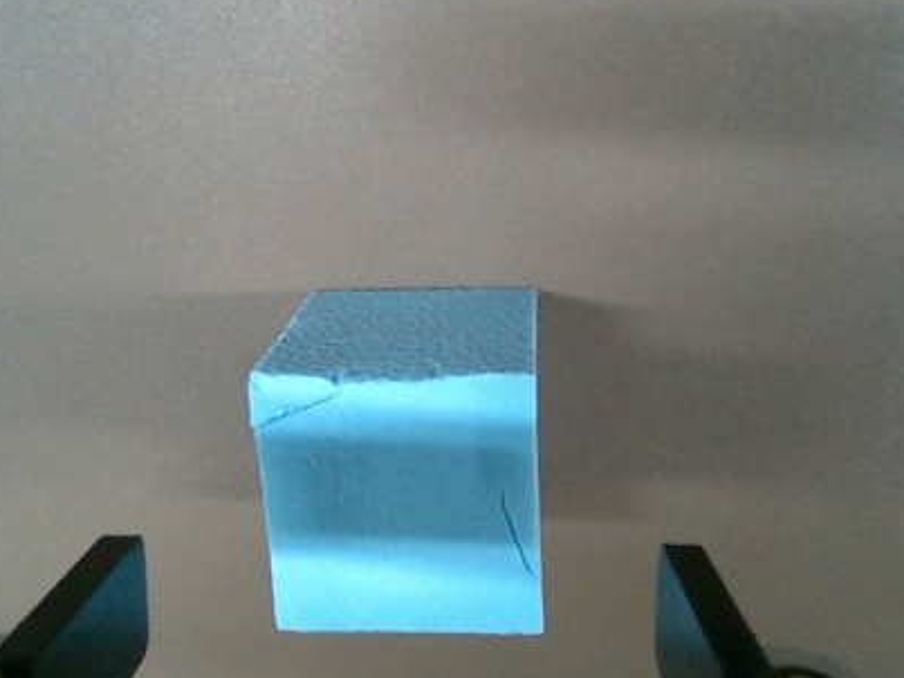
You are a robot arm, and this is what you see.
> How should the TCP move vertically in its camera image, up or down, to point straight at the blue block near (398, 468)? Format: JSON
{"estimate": "up"}
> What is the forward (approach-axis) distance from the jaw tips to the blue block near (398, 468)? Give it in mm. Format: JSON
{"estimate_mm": 17}
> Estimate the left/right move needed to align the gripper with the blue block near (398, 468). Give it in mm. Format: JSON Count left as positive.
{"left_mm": 2}
